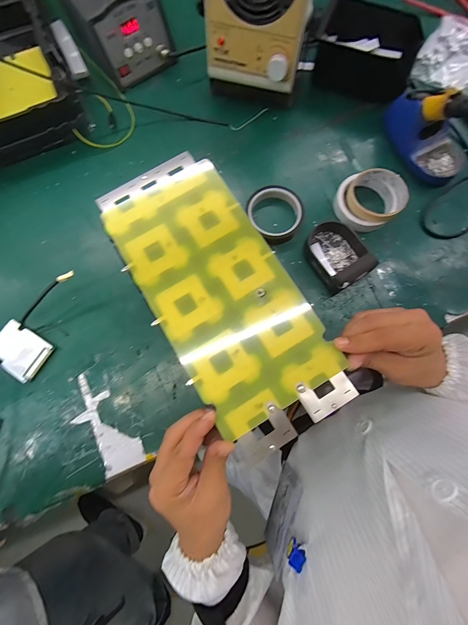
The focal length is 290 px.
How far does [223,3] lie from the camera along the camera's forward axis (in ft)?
1.270

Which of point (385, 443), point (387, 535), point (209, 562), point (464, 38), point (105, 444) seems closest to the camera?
point (387, 535)

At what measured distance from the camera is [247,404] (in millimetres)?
272

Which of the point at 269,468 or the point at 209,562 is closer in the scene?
the point at 209,562

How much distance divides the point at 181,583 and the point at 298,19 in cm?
66.5

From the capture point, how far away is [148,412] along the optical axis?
1.328ft

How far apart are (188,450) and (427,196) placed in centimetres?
51.0

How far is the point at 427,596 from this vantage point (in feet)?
0.594

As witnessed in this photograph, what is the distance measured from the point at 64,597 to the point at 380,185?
901 mm

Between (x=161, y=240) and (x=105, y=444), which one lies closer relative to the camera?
(x=161, y=240)

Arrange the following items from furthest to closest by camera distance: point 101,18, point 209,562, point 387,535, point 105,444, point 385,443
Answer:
point 101,18 > point 105,444 > point 385,443 > point 209,562 > point 387,535

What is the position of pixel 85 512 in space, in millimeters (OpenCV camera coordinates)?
(-501, 673, 968)

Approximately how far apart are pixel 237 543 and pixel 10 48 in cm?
84.5

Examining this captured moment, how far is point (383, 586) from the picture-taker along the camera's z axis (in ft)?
0.659

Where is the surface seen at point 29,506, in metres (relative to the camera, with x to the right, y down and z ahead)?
(-0.270, 0.256, 0.380)

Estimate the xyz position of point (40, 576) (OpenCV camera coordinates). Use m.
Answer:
(-0.343, 0.469, 0.510)

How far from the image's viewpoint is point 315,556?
25.6 cm

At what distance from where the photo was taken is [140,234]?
1.026 ft

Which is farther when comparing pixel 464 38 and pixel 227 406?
pixel 464 38

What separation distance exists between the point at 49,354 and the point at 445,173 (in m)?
0.676

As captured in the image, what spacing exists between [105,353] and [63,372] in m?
0.065

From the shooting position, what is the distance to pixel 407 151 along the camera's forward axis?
461 millimetres

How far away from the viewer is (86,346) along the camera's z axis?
1.406 feet
